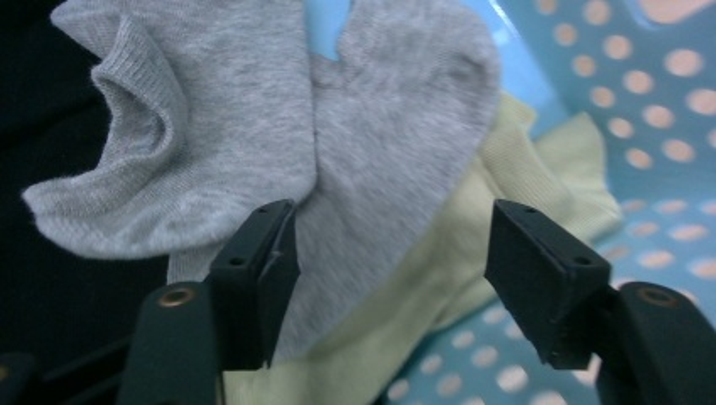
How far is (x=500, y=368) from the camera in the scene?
0.110 m

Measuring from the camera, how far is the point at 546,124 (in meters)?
0.164

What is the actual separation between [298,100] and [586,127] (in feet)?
0.401

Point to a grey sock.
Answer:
(372, 159)

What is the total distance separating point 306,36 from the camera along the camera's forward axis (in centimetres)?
13.6

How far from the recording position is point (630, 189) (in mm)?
155

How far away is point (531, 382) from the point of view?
0.325 ft

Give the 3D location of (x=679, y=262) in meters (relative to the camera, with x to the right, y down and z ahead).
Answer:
(0.095, 0.018, 0.107)

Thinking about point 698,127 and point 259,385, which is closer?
point 259,385

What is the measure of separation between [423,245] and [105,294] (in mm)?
114

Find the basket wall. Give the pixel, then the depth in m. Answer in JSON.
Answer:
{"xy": [642, 93], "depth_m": 0.135}

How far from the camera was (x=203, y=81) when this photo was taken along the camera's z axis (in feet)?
0.410

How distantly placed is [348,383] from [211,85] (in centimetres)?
11.0

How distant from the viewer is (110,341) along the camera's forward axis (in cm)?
12.4

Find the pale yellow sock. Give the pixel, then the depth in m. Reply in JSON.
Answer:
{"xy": [439, 286], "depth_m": 0.139}

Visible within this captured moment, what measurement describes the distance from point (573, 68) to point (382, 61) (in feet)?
0.272

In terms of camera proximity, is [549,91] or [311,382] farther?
[549,91]

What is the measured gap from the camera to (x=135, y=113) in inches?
4.18

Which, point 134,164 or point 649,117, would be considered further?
point 649,117

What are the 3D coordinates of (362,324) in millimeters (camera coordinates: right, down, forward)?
(2, 44, 131)
